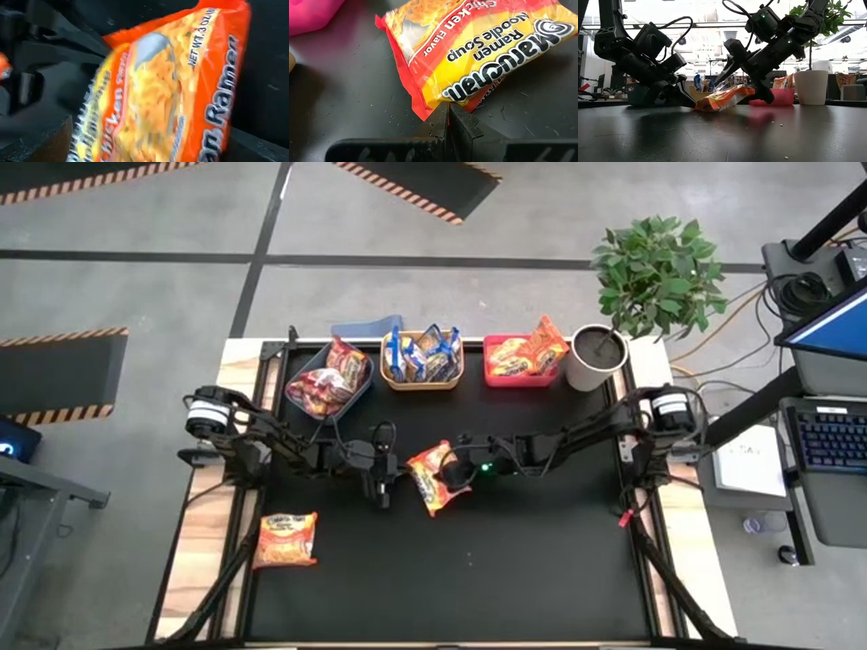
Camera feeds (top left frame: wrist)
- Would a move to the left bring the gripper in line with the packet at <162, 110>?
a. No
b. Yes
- a. No
